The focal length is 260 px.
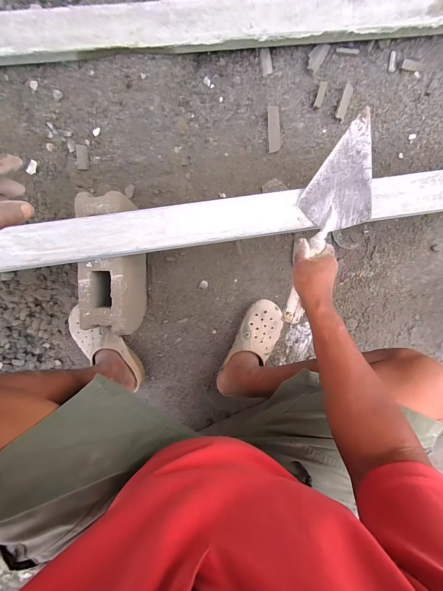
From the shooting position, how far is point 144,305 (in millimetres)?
698

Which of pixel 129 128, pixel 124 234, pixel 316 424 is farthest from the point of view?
pixel 129 128

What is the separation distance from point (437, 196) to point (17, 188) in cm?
72.7

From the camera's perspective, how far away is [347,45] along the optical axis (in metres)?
0.657

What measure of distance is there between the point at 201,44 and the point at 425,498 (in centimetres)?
88.6

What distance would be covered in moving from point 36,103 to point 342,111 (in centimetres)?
79.1

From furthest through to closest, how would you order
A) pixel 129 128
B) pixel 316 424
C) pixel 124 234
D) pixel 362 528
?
pixel 129 128 → pixel 124 234 → pixel 316 424 → pixel 362 528

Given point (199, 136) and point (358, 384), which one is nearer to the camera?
point (358, 384)

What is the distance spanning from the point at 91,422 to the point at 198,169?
63.2 centimetres

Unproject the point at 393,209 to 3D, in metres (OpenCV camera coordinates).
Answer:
(0.343, -0.172, 0.511)

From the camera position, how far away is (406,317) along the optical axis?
0.718 metres

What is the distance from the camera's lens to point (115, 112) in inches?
25.72

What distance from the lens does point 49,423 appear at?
1.129 ft

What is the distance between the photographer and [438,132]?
0.712 meters

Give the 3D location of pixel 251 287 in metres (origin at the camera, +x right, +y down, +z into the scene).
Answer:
(0.085, -0.022, 0.732)

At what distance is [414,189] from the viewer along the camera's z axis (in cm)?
51.4

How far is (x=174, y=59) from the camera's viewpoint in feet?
2.078

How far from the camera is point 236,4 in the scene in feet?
1.881

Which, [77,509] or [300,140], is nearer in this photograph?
[77,509]

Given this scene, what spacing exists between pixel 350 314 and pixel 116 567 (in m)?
0.716

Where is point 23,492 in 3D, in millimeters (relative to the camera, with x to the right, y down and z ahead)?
(-232, 231, 300)

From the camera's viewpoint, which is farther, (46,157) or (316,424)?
(46,157)

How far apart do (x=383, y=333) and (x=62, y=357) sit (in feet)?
3.055
